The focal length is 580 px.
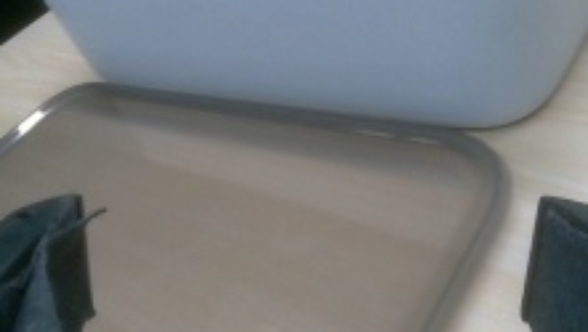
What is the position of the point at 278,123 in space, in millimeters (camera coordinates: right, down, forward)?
(-8, -21, 292)

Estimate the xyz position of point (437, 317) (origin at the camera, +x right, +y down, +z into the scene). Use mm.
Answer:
(46, 49, 188)

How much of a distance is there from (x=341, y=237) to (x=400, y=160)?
4.5cm

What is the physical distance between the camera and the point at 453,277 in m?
0.197

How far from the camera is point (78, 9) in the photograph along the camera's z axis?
32.7cm

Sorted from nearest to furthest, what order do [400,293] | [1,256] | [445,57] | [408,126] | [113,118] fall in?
1. [1,256]
2. [400,293]
3. [445,57]
4. [408,126]
5. [113,118]

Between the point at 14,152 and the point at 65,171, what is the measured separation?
0.062m

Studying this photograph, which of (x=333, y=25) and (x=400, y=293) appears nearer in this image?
(x=400, y=293)

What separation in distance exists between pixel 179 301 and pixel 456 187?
0.116m

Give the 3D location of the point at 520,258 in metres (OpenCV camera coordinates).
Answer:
(0.074, 0.031, 0.195)

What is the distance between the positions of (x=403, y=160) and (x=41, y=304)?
190 mm

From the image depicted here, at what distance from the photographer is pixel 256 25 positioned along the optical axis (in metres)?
0.260

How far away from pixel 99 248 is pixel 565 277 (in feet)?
0.712

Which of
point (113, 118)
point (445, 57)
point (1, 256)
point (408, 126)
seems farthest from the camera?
point (113, 118)

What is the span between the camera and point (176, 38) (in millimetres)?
300

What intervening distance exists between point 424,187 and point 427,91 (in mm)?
39

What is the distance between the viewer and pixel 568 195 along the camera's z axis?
20.9cm

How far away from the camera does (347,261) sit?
21.5 centimetres

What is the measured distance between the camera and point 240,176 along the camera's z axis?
27.0 centimetres

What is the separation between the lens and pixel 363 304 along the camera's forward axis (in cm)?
19.9

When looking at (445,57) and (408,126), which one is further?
(408,126)

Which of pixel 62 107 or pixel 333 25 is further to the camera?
pixel 62 107

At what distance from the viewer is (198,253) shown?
0.790 feet
